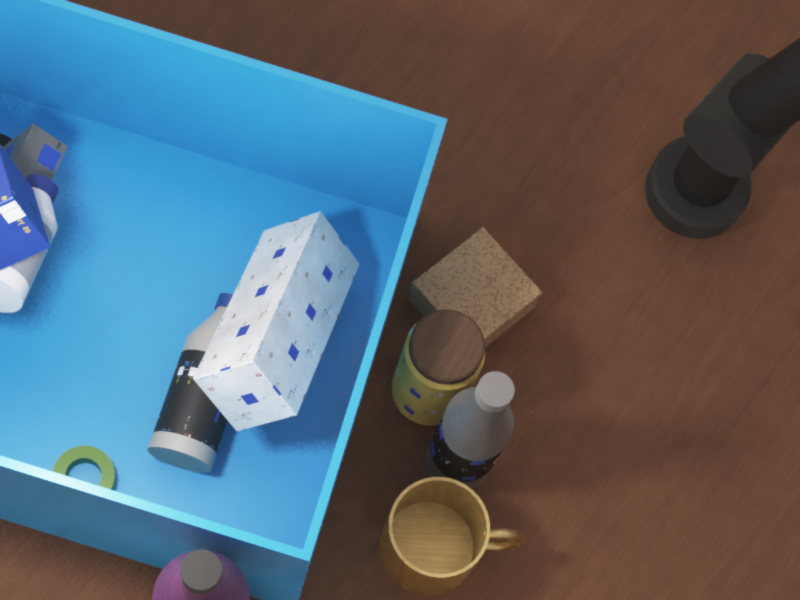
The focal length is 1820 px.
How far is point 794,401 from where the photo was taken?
174.1 centimetres

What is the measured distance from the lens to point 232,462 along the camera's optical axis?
65.43 inches

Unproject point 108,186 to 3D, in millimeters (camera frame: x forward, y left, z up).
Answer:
(1739, 278, 108)

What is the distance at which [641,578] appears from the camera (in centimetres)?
166.8

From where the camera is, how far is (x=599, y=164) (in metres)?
1.804

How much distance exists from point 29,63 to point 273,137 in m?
0.235

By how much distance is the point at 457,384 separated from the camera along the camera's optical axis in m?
1.582

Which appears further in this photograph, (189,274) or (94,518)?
(189,274)

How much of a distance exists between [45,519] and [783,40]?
2.911 ft

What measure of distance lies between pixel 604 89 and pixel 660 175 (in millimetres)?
121

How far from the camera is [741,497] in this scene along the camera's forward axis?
170.4 cm

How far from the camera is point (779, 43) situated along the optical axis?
187.0 centimetres

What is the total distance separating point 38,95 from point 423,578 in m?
0.593

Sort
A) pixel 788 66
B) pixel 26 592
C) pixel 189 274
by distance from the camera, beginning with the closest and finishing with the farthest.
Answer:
pixel 788 66 < pixel 26 592 < pixel 189 274

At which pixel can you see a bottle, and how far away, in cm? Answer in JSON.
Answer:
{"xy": [473, 431], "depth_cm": 152.6}

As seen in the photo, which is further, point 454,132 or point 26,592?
point 454,132

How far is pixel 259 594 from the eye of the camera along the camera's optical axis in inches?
63.26

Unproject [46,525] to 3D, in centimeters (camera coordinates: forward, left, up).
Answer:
(159.4, 30.9, -19.7)
